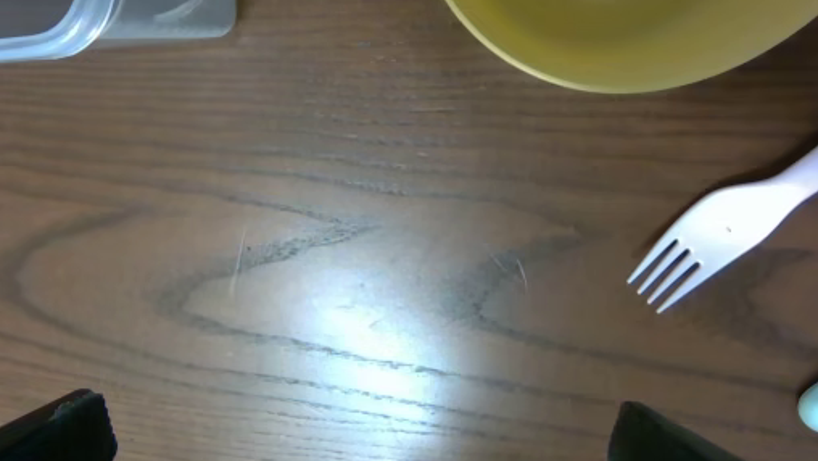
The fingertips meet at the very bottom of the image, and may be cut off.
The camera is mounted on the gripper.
Input: if the hand moves 7 centimetres straight ahead, does it still fall short of the fork
Output: yes
Input: To center the gripper on the fork, go left or right?
Output: right
Input: Is the yellow bowl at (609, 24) inside 9 centimetres of the manipulator's finger tips?
Output: no
